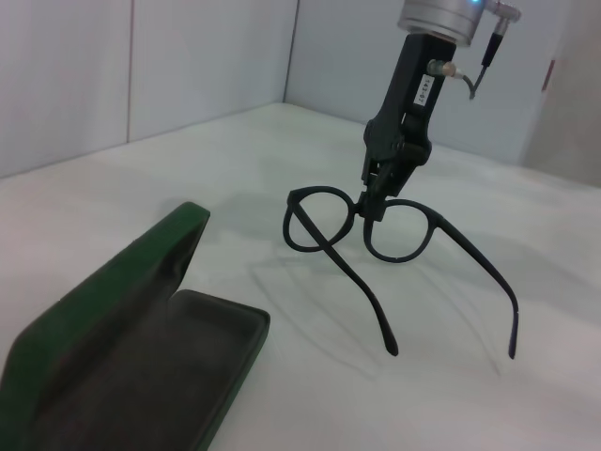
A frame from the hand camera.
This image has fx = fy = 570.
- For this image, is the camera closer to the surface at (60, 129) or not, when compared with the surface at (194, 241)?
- No.
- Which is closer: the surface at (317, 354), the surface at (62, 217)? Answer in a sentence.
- I'd say the surface at (317, 354).
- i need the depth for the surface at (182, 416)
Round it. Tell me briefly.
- Depth: 11 in.
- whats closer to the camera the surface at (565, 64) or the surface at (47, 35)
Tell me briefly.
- the surface at (47, 35)
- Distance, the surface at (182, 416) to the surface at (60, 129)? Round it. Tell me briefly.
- About 14 in, straight-line.
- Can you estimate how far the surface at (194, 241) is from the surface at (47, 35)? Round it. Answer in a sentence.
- That's roughly 11 in.
